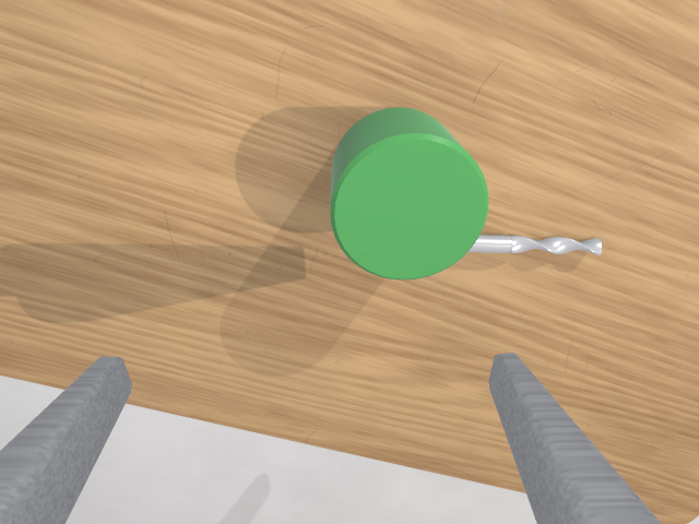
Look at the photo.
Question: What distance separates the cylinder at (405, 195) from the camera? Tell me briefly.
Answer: Its depth is about 129 millimetres.

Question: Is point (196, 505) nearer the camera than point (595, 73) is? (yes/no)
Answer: no

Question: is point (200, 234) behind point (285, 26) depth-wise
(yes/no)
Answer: yes

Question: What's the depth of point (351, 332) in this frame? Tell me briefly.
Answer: Close to 206 millimetres.

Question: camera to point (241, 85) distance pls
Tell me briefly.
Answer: Estimated at 151 millimetres.

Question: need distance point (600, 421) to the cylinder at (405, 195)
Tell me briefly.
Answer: It comes to 197 millimetres.

